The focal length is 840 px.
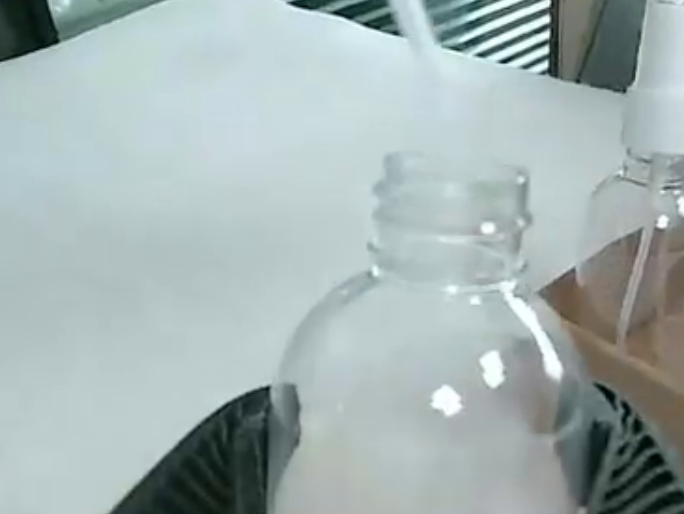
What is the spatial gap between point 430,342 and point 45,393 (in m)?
0.280

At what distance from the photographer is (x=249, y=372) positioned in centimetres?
35.7

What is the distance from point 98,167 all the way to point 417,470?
0.462 m

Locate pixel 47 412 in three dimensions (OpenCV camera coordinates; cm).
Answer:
(-11.6, 6.2, 34.7)

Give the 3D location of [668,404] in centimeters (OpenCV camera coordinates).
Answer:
(9.4, 4.2, 23.4)

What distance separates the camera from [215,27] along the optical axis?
756 millimetres

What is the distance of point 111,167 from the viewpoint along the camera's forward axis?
53.6 centimetres

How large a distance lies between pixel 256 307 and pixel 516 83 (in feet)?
1.007

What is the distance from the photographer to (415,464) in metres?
0.110

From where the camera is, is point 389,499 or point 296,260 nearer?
point 389,499

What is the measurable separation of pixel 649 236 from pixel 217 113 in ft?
1.354

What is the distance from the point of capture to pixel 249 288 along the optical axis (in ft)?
1.354

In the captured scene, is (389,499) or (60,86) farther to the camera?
(60,86)

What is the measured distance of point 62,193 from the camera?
51.2cm

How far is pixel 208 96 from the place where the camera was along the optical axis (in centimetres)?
62.6

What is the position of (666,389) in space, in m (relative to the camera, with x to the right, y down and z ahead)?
(0.092, 0.038, 0.232)

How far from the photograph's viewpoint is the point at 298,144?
1.804ft

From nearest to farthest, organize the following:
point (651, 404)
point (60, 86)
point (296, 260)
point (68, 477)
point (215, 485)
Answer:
point (215, 485) → point (651, 404) → point (68, 477) → point (296, 260) → point (60, 86)

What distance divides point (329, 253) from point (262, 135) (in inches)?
6.13

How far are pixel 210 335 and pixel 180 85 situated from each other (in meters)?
0.315

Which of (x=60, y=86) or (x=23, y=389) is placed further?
(x=60, y=86)

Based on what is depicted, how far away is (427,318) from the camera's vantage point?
116 mm

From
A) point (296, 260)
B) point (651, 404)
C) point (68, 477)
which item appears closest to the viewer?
point (651, 404)
